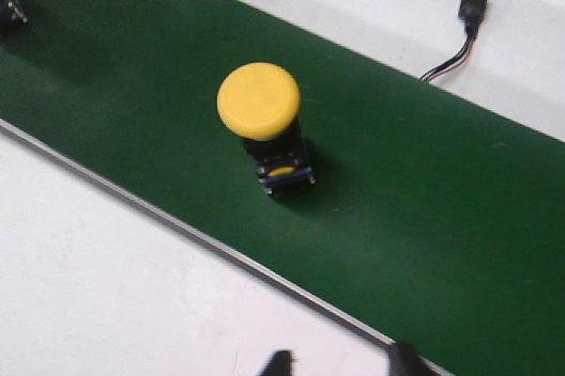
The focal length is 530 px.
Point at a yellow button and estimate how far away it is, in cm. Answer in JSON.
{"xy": [258, 100], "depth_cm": 22.0}
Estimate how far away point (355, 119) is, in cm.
31.4
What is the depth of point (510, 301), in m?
0.277
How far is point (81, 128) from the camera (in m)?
0.328
